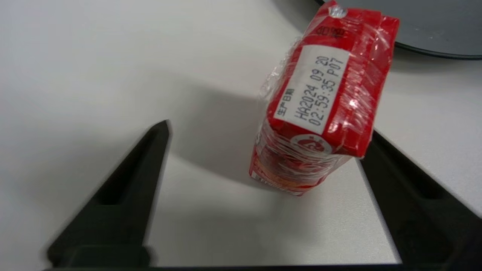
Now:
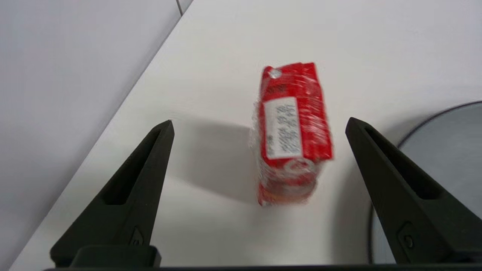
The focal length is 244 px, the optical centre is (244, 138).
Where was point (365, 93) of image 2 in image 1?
out of view
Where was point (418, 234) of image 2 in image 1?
on the gripper
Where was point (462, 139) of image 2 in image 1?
out of view
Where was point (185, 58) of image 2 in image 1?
out of view
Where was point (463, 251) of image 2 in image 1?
on the gripper
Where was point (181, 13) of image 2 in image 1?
out of view
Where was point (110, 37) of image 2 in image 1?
out of view
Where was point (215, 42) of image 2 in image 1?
out of view
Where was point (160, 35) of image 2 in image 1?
out of view
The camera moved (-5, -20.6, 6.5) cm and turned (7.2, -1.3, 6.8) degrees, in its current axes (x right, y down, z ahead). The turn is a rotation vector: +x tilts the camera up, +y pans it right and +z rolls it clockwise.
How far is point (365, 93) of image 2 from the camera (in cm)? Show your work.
Same point in image 1: out of view, so can't triangulate
Depth by eye ≈ 21.4 cm
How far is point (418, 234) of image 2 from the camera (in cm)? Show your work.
Same point in image 1: it moves with the camera, so can't triangulate
Depth by eye ≈ 7.5 cm
